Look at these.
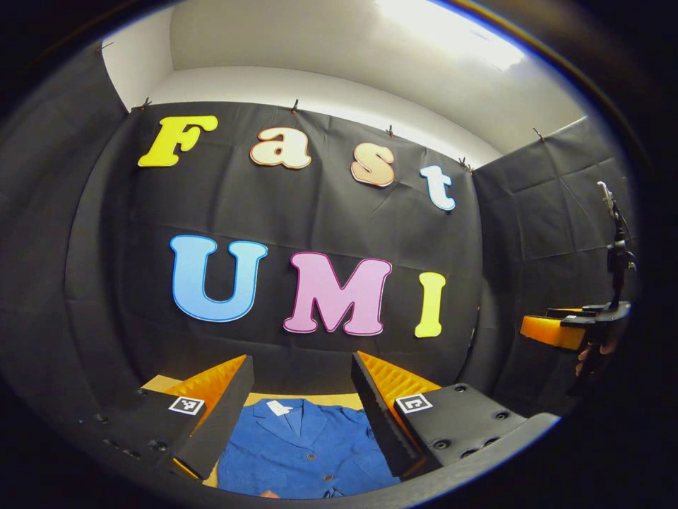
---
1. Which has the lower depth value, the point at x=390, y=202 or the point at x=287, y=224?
The point at x=287, y=224
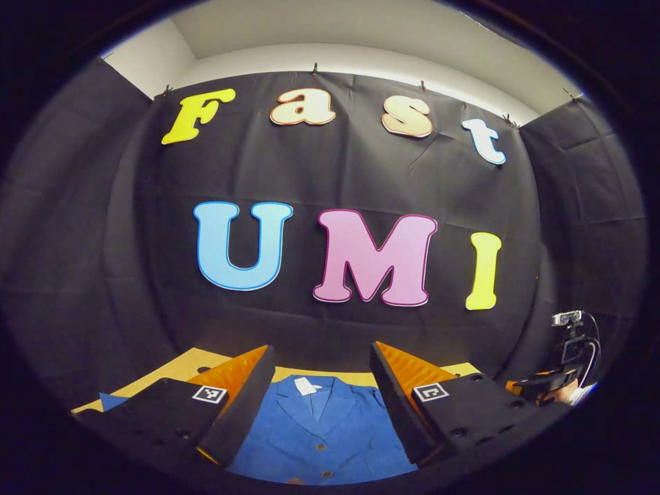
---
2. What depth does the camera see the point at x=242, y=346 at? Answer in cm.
66.7 cm
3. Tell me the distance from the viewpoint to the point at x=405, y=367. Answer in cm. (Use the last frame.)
10.1 cm
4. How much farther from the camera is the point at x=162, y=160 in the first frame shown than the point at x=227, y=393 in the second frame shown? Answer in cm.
54.5 cm
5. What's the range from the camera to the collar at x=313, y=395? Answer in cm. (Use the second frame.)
50.2 cm
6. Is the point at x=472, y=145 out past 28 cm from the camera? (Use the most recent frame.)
Yes
